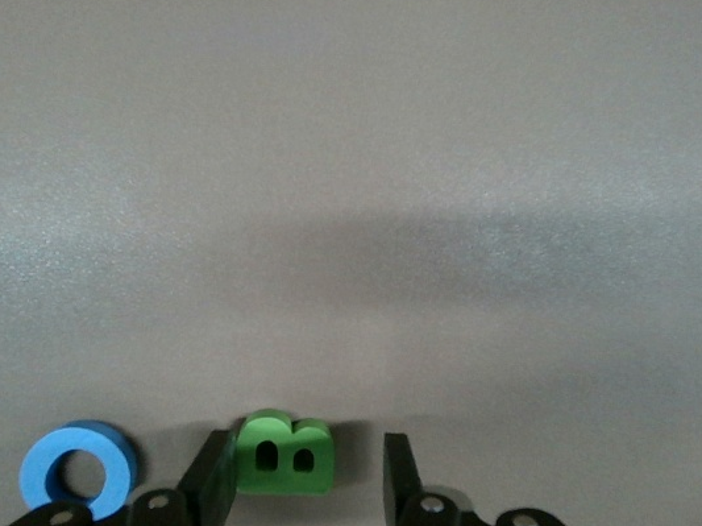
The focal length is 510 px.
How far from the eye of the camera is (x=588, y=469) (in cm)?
17.7

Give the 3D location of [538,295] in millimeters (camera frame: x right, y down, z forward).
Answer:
(63, 11, 174)

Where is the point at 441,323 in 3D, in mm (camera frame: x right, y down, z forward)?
(30, 20, 170)

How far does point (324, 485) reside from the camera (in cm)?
15.7

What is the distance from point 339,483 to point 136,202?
4.42 inches

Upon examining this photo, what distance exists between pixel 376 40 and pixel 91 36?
0.289 feet

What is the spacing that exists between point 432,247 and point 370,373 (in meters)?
0.046

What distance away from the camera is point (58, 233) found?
0.512 ft

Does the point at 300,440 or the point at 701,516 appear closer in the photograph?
the point at 300,440

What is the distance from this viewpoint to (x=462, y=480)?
17.2 centimetres

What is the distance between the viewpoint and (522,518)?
0.106 metres

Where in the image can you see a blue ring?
(78,464)

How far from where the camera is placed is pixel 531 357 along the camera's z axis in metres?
0.174

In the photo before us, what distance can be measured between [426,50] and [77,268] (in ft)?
0.430

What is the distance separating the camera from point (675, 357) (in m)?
0.180

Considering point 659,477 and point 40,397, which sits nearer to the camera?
point 40,397

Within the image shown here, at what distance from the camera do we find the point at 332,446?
15.8cm
